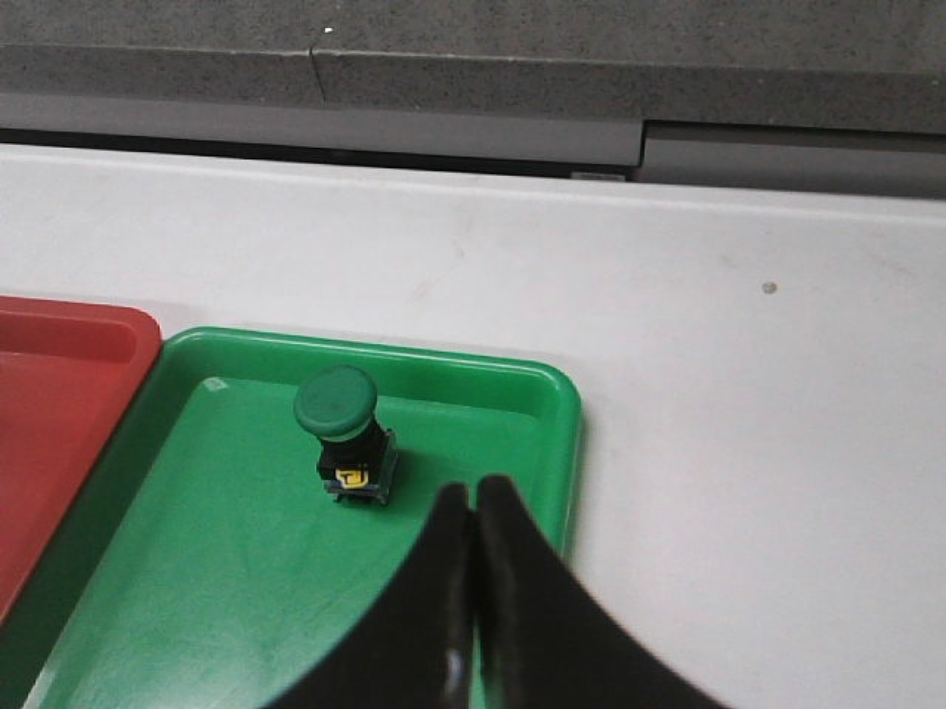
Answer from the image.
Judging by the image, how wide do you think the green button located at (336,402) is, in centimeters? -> 3.7
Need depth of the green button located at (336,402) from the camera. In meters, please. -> 0.329
